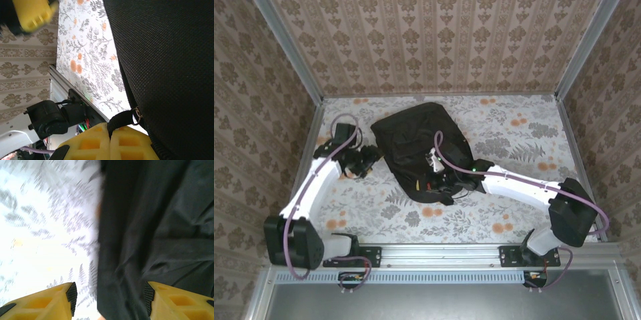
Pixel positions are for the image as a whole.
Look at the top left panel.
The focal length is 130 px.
Any idea how far pixel (6,8) is from pixel (92,131) (centimeters)? Return JSON. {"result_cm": 19.7}
Tell me how far into the scene pixel (142,106) sits, measured from the camera. Measure in centimeters. Return JSON. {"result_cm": 7.0}
In this picture, how far from the camera is pixel (21,136) (centimeters)? Return JSON. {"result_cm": 27.4}
Is pixel (56,36) less than 100 centimetres from the camera? Return JSON. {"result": true}
Going by depth from the camera, is pixel (152,124) the nearer one relative to pixel (72,99)? Return JSON. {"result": true}
